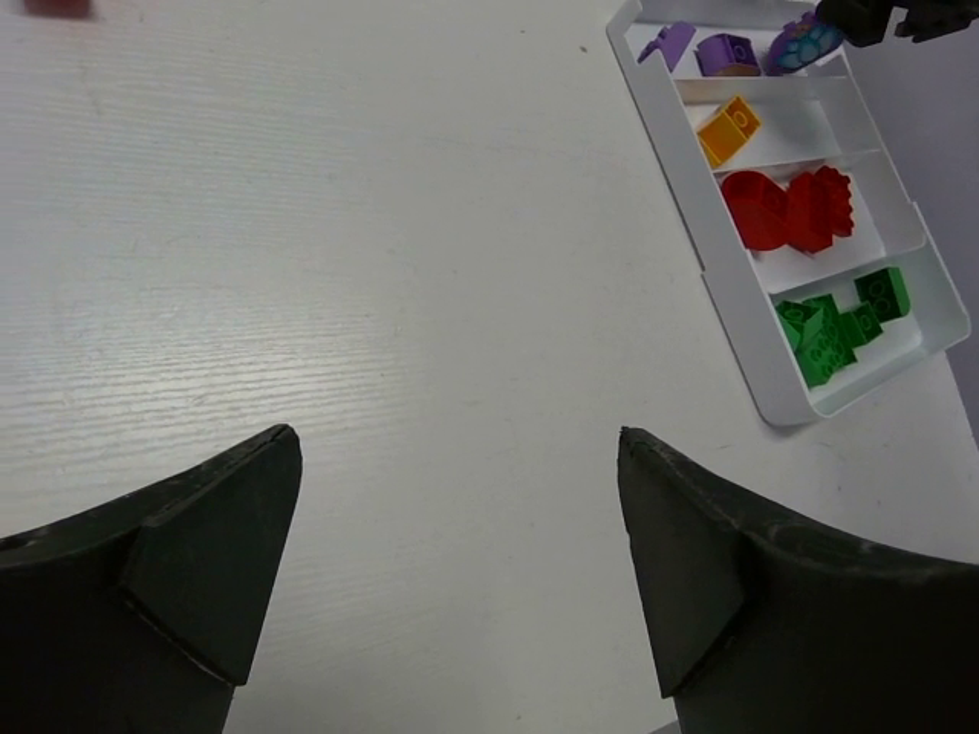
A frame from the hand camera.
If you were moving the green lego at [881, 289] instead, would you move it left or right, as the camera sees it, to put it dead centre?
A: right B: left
B
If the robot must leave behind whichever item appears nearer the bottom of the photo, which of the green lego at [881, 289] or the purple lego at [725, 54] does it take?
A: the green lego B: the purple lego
B
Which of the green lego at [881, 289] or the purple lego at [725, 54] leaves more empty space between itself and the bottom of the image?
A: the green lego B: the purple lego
B
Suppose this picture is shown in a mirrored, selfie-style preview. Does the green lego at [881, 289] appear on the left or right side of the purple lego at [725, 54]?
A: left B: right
A
